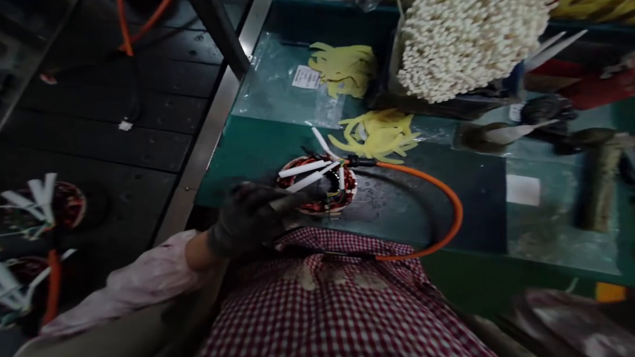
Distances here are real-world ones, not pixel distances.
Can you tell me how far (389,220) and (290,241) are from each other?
0.675ft

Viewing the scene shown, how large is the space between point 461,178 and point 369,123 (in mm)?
197

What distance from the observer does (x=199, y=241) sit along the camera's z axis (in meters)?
0.230

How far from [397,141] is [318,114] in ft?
0.506

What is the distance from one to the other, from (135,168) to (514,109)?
70.8 cm

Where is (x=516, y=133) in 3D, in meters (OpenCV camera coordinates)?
(0.279, -0.087, 0.294)

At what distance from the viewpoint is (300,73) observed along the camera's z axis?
0.335 m

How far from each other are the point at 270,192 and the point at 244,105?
249mm

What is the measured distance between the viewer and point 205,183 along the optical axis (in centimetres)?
30.1

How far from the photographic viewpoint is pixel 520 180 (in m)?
0.345

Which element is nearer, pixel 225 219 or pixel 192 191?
pixel 225 219

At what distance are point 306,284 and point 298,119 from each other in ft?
1.088

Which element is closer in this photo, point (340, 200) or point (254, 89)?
point (340, 200)

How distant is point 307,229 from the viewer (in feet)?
1.309

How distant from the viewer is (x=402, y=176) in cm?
33.3

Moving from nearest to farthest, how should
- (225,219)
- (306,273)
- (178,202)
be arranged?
1. (225,219)
2. (306,273)
3. (178,202)

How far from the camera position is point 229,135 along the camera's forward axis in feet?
1.019

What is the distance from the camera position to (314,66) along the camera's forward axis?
33.6 centimetres

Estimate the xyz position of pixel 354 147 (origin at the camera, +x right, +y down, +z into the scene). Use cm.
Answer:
(6.4, -7.3, 32.6)

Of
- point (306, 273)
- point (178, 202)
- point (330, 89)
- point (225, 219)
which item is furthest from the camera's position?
point (330, 89)

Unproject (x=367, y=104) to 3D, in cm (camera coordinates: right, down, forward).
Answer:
(9.0, -18.3, 33.9)

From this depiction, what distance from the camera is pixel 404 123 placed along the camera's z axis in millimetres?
340
